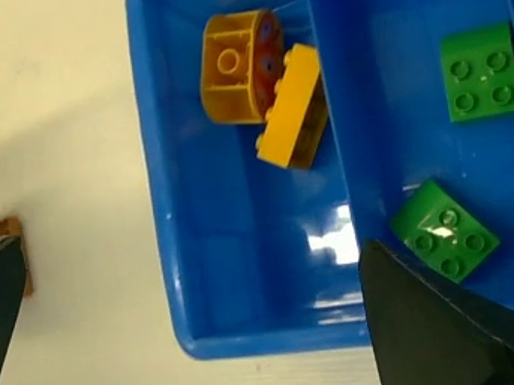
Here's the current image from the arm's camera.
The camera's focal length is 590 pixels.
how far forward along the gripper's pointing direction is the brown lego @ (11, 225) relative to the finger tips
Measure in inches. 7.1in
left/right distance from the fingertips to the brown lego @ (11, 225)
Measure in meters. 0.151m left
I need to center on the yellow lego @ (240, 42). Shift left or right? right
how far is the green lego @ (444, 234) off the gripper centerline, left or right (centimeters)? 11.5cm right
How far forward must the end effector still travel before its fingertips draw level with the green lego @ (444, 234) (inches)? 3.0in
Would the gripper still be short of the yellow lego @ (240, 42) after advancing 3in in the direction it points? yes
